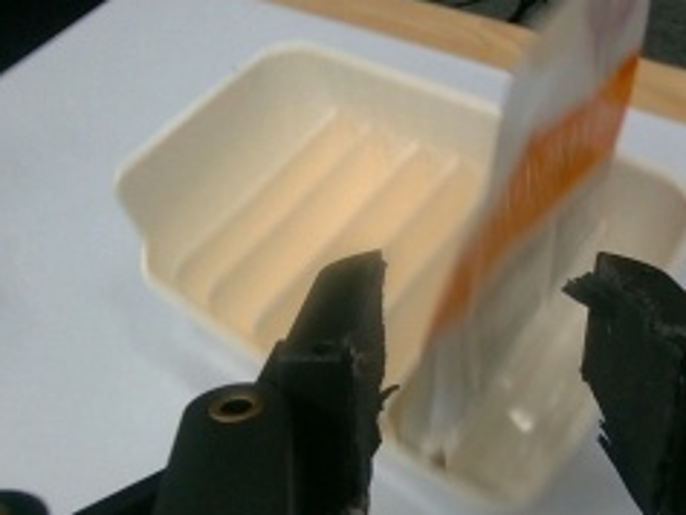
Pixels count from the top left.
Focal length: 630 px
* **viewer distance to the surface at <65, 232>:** 434 millimetres
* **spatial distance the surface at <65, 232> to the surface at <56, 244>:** 10 millimetres
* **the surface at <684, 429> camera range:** 69 millimetres
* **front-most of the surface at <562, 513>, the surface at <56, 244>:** The surface at <562, 513>
